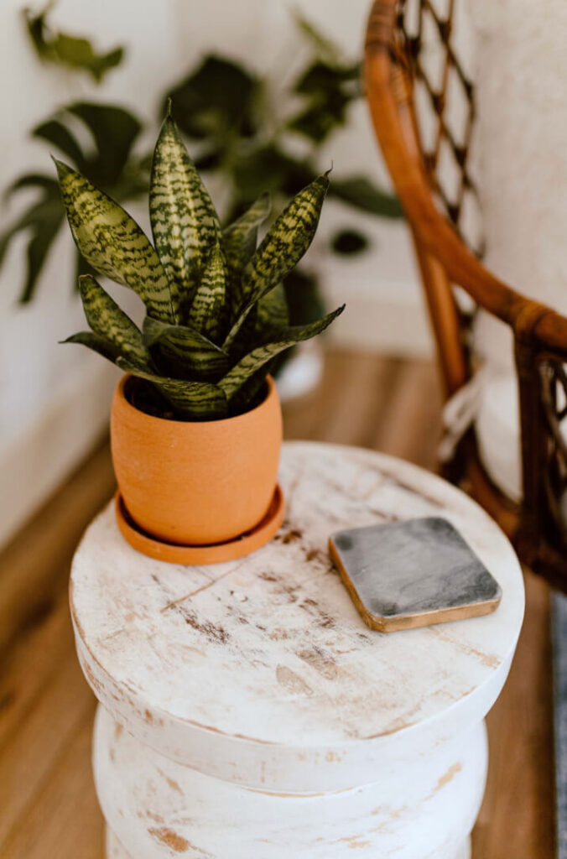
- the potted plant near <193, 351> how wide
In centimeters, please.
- About 18.1 cm across.
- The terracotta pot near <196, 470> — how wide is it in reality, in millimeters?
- Maybe 106 mm.
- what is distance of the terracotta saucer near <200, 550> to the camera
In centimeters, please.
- I'd estimate 70.5 cm.
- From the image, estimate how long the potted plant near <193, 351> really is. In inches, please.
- About 11.4 in, I think.
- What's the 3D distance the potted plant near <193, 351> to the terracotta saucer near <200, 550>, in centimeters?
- It's about 13.8 cm.
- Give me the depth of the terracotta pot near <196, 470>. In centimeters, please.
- Maybe 67.6 cm.
